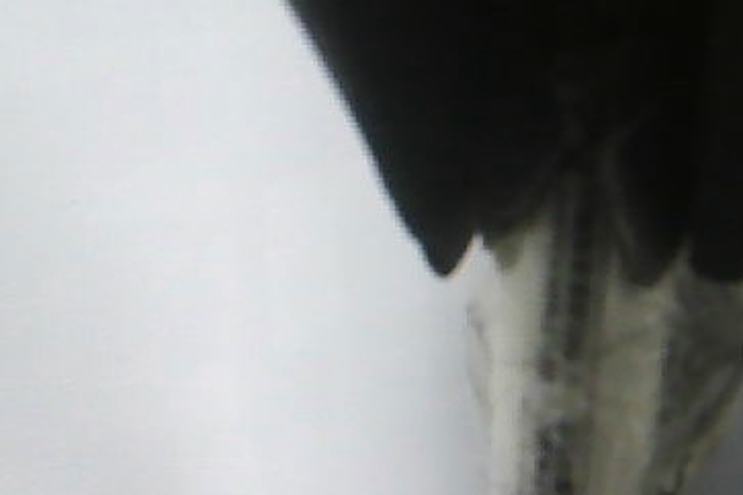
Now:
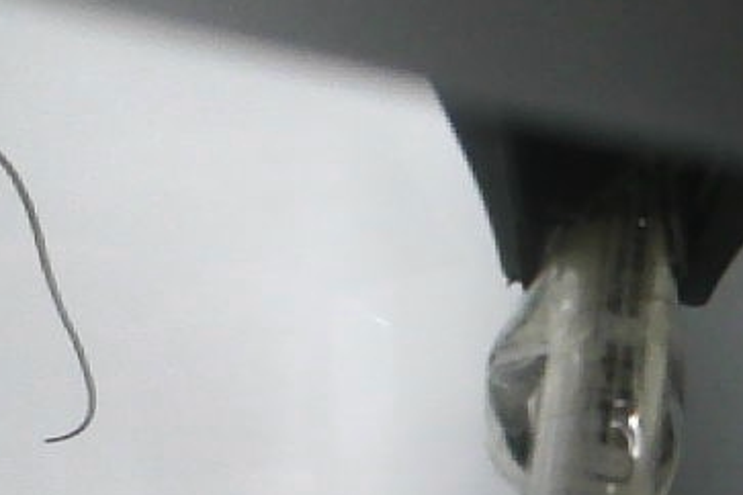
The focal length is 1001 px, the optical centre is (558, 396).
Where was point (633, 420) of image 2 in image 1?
moved
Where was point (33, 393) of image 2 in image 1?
out of view
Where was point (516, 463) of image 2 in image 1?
moved
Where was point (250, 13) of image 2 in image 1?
moved
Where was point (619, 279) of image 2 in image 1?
moved
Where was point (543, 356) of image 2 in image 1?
moved
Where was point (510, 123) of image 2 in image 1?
moved
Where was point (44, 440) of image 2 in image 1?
out of view
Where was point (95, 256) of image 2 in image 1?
out of view
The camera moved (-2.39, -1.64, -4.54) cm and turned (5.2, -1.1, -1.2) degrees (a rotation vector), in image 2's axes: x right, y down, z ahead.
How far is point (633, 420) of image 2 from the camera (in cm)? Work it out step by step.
Same point in image 1: it moved, so can't triangulate
Depth ≈ 11.7 cm
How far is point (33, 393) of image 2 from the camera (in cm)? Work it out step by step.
Same point in image 1: out of view, so can't triangulate
Depth ≈ 26.8 cm
